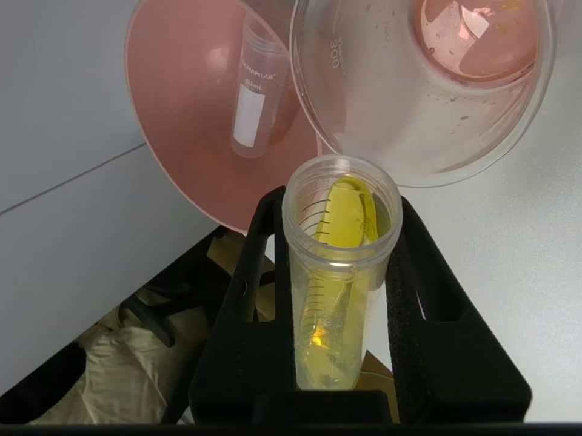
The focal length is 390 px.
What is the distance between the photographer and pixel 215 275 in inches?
46.16

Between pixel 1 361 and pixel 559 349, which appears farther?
pixel 1 361

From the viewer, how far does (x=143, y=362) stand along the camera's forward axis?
3.198 ft

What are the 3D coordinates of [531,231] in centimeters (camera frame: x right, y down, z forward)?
(14.5, 0.8, 23.0)

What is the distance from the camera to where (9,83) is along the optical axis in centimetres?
26.7

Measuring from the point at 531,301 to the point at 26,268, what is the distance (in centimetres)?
47.6

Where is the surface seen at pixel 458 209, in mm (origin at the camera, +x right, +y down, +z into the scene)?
(109, -5, 252)

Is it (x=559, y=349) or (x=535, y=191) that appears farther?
(x=559, y=349)

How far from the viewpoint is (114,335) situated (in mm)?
1012

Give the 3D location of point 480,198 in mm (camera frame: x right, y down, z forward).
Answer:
(117, -12, 238)

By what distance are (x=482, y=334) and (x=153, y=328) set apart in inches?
38.89

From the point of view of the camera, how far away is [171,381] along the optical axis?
98.1cm

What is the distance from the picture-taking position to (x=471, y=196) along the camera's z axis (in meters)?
0.241

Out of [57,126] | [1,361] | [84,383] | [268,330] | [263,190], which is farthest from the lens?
[84,383]

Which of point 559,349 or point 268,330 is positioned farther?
point 559,349

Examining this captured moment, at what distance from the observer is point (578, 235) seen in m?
0.214

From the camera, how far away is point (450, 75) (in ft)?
0.687

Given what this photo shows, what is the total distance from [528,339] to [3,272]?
47.5 cm

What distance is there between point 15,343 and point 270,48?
527mm

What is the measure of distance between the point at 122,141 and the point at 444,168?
362 mm

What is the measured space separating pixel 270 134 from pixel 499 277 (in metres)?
0.184

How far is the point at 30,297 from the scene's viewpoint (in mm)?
467

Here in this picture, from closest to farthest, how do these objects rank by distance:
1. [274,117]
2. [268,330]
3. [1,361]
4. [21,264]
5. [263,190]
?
[268,330], [274,117], [263,190], [21,264], [1,361]
